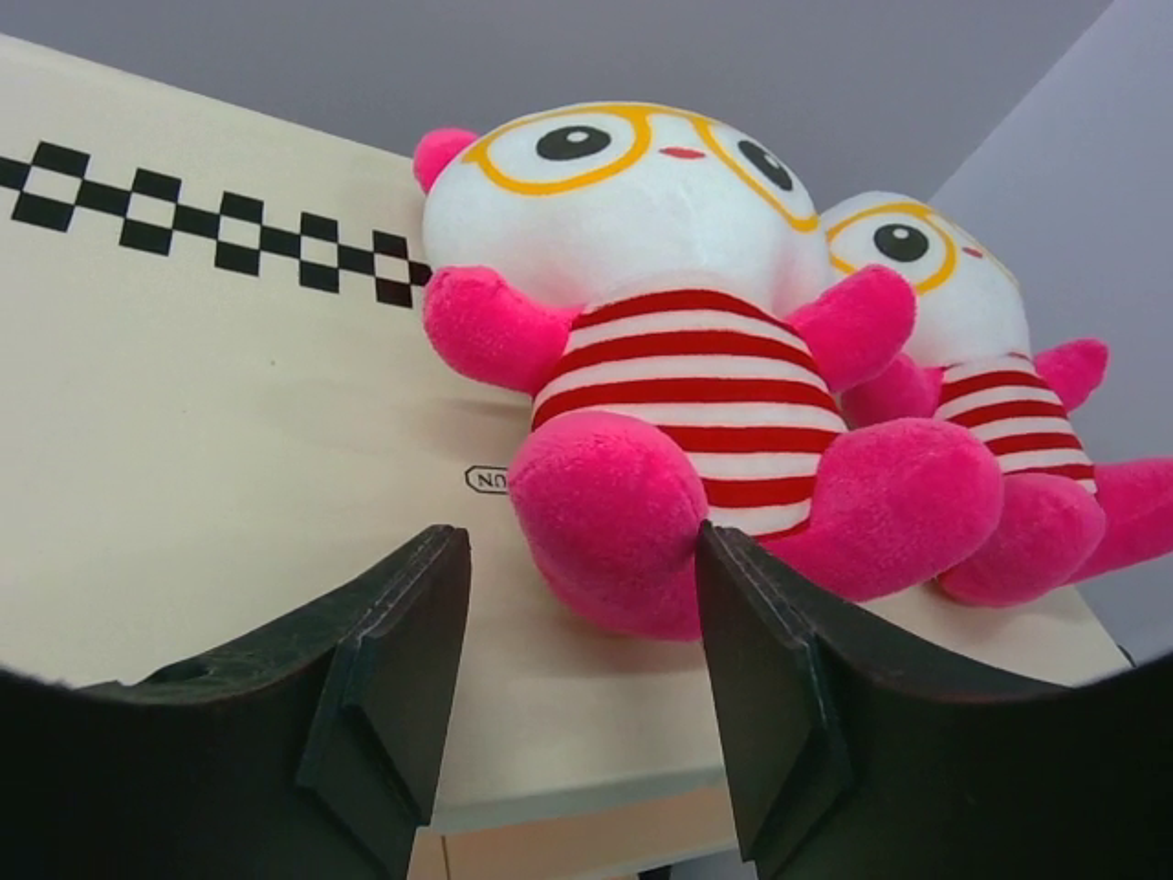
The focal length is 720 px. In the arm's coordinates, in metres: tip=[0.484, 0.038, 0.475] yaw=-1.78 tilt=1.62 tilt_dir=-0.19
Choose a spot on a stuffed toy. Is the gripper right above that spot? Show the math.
Stuffed toy: at (1082, 521)
Where the gripper would land: (568, 528)
Error right in the picture ≈ 0.163 m
Error up in the picture ≈ 0.041 m
Picture right, in the arm's axes = (cos(yaw), sin(yaw)) = (cos(-1.78), sin(-1.78)) = (-0.208, -0.978)
Picture up, in the arm's axes = (-sin(yaw), cos(yaw)) = (0.978, -0.208)
Move = error right × picture right + error up × picture up = 0.163 × (-0.208, -0.978) + 0.041 × (0.978, -0.208) = (0.006, -0.168) m
New position = tip + move = (0.484, 0.038) + (0.006, -0.168) = (0.490, -0.130) m
Distance to move = √(0.006² + (-0.168)²) = 0.168 m
Lined up (within 0.02 m)? 0.168 ≥ 0.02, so no
